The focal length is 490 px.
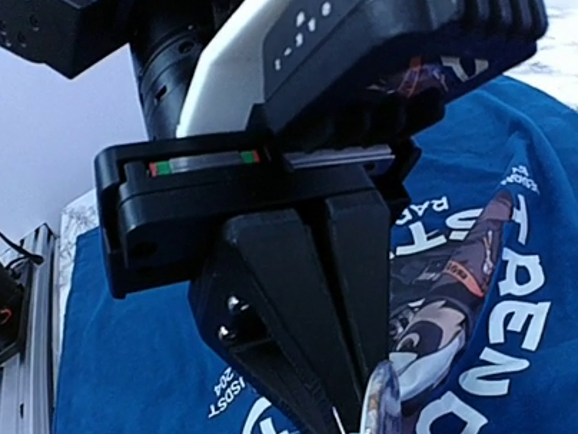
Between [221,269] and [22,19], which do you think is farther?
[22,19]

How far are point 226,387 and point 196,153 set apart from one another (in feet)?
0.522

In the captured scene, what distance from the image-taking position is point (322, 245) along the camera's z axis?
0.424 feet

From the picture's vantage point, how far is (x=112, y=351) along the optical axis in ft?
1.041

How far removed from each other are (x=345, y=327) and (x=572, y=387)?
0.372 ft

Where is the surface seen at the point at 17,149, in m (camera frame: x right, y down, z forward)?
(-0.399, -0.097, 0.639)

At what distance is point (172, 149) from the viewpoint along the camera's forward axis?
0.124m

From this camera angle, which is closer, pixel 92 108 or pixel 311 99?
pixel 311 99

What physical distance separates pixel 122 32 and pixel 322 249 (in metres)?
0.133

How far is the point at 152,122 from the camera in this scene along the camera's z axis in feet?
0.540

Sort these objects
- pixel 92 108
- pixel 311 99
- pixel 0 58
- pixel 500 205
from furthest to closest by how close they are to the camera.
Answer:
pixel 92 108 > pixel 0 58 > pixel 500 205 > pixel 311 99

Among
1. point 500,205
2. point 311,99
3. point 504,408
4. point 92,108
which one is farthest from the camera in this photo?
point 92,108

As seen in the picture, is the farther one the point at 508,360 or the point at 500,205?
the point at 500,205

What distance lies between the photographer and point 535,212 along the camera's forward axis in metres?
0.254

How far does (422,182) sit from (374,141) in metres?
0.229

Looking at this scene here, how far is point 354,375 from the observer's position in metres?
0.117

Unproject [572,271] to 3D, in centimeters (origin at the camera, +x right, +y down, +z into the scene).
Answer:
(13.9, 2.7, 21.1)

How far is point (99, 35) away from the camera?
0.594ft

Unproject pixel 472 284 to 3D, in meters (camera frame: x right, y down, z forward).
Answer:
(0.088, 0.033, 0.223)

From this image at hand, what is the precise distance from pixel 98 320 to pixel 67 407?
0.084 meters

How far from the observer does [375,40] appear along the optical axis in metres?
0.067

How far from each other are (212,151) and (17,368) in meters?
0.379

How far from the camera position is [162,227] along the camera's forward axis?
0.115m
